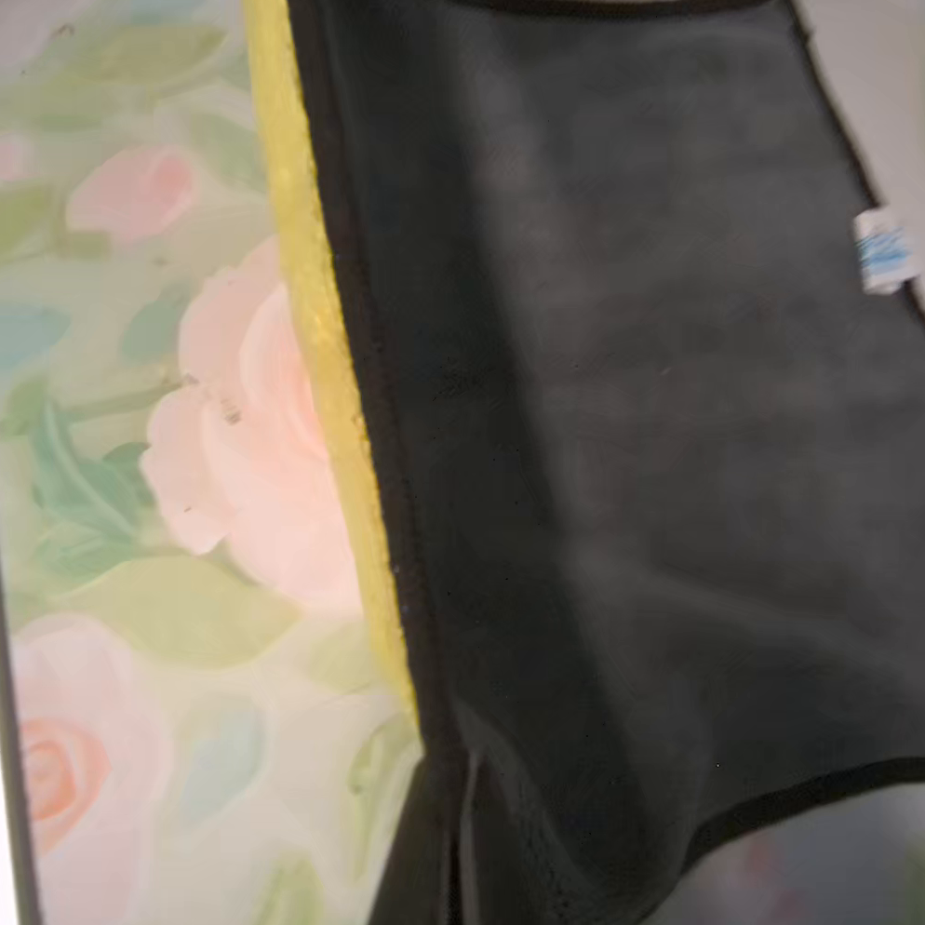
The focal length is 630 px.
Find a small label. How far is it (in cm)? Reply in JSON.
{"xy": [891, 267], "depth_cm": 23.7}
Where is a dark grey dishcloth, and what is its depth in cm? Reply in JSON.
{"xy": [723, 596], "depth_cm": 19.7}
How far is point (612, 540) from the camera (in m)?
0.198
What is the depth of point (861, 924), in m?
0.178
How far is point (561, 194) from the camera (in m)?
0.231
